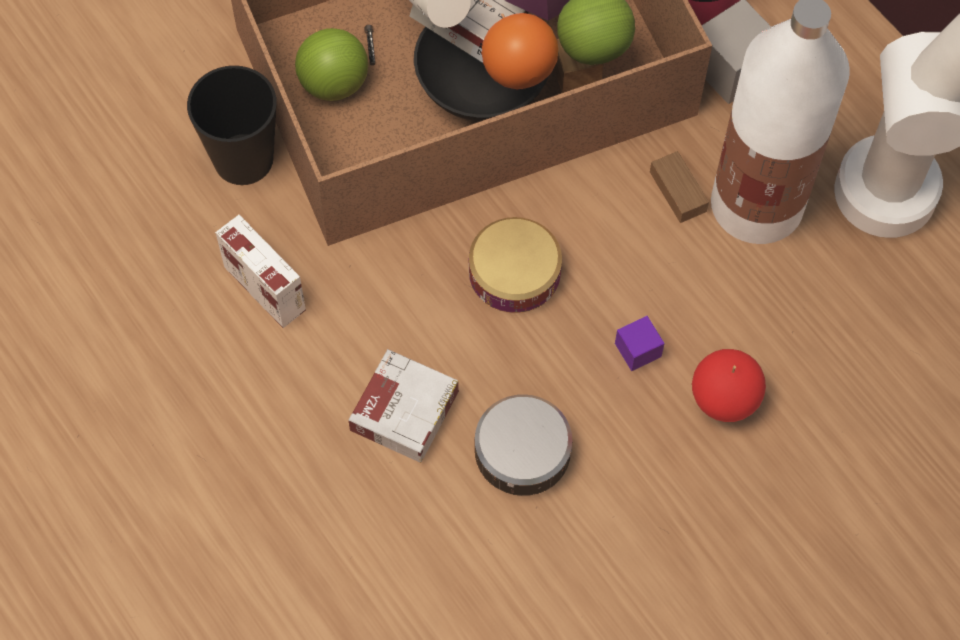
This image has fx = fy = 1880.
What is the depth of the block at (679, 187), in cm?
185.2
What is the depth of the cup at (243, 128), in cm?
179.9
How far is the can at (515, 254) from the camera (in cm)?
176.1
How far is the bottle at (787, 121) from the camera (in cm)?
158.2
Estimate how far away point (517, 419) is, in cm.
163.9
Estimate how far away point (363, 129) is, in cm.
180.1
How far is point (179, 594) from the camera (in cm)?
160.6
